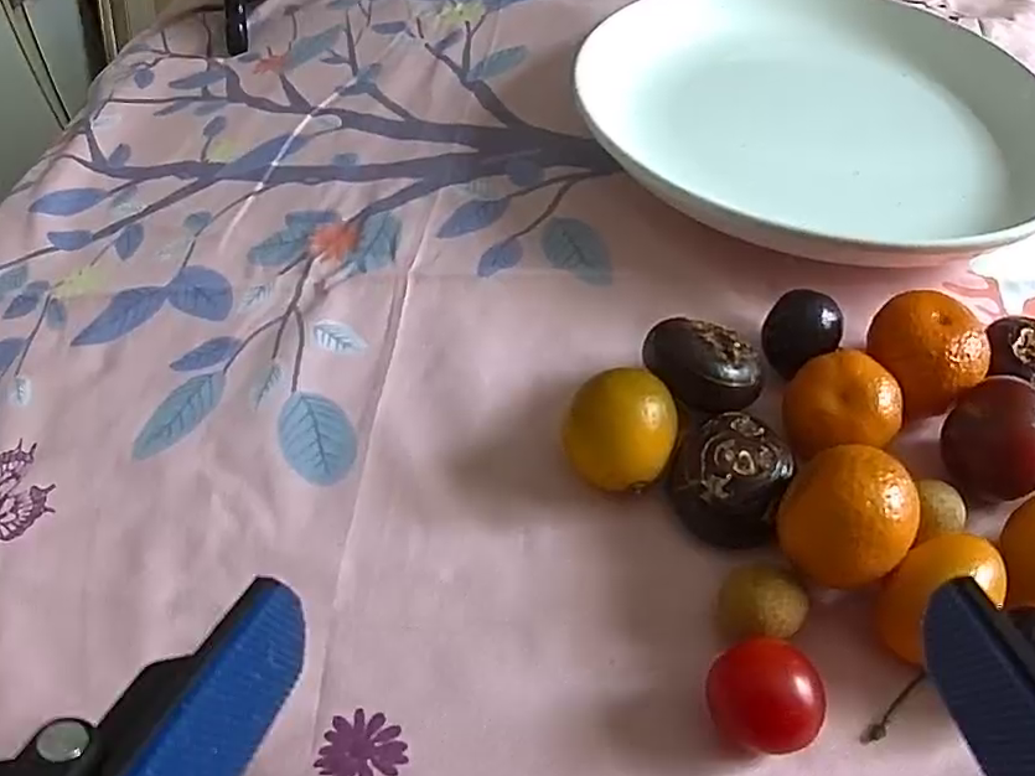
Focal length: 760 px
Prompt: the depth at the pink cloth? Answer in mm.
Response: 290 millimetres

Prompt: Judging by the image, how wide do you think the lemon at (620, 424) is? Answer in mm.
Response: 33 millimetres

Prompt: distance from camera to the plate at (819, 123)? Answer in mm.
Response: 359 millimetres

Prompt: Which one is more in the foreground, the lemon at (620, 424) or the red tomato at (765, 693)?
Response: the red tomato

